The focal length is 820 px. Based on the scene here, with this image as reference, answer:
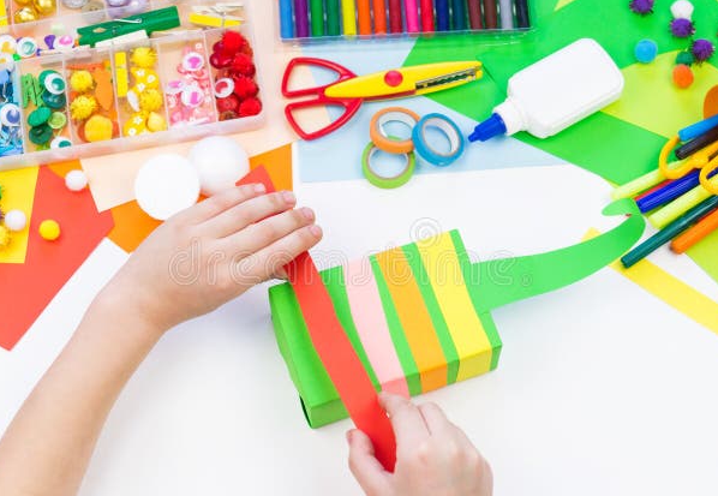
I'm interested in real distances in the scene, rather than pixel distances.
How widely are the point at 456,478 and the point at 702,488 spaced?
0.28m

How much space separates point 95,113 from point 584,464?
0.62 metres

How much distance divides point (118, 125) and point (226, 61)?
0.44 ft

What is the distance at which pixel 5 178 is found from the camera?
34.4 inches

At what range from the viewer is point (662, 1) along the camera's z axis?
3.13ft

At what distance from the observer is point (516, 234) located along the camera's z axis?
85 centimetres

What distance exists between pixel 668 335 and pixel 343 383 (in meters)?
0.34

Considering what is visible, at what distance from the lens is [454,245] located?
0.76m

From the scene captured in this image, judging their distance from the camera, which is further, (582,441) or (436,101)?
(436,101)

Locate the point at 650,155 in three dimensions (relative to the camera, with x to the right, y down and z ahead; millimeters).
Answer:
(311, -99, 883)

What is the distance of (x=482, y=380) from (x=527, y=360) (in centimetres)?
5

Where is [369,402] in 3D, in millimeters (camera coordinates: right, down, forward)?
(8, 130, 689)

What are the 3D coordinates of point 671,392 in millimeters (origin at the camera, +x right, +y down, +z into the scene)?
(299, 138, 791)

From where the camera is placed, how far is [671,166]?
0.86 m

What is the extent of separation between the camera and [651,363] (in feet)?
2.63

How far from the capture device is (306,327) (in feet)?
2.36

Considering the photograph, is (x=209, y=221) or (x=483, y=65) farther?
(x=483, y=65)

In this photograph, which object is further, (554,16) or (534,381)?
(554,16)

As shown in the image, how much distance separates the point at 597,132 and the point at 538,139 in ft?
0.21

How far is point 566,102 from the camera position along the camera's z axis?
2.87 ft

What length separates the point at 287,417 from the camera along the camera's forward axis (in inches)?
30.4
